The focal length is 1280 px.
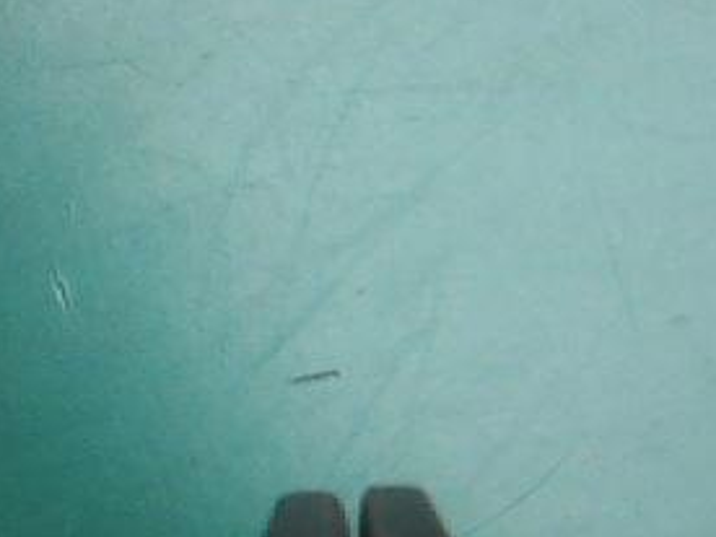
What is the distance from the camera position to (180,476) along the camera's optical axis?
0.764 ft

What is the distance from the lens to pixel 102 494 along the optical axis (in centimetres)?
23.3

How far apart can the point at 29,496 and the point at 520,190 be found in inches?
4.20

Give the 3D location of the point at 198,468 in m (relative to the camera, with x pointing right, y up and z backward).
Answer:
(-0.029, -0.036, -0.233)

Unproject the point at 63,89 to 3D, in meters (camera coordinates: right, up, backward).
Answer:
(-0.057, 0.035, -0.249)

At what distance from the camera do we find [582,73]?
247 millimetres

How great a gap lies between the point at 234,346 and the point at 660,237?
0.082 meters

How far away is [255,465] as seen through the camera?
233 mm

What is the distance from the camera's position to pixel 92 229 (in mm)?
243

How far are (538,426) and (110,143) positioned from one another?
9.7 centimetres

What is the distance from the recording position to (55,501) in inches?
9.15

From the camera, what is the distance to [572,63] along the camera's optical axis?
24.8 centimetres

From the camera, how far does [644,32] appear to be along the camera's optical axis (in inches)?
9.80

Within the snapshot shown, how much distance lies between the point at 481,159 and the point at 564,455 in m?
0.057

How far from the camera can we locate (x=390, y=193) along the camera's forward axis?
0.243 metres

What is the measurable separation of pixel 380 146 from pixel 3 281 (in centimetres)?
7.6

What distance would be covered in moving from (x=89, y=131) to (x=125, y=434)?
5.9cm

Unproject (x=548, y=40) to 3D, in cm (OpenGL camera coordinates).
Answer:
(3.7, 4.4, -24.9)
